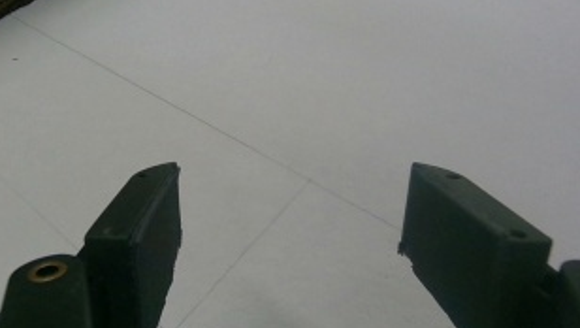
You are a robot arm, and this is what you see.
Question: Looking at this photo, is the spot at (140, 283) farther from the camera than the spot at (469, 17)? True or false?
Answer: false

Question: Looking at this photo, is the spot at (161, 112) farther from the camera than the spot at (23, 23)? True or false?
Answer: false

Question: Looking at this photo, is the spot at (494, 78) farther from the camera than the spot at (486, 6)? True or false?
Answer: false

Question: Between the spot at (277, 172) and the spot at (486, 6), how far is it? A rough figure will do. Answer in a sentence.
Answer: The distance is about 20 centimeters.

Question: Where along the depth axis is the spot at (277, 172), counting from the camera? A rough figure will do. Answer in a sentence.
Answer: It's 20 centimeters away.

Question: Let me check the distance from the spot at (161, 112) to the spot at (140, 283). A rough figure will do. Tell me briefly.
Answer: 18 centimeters or so.

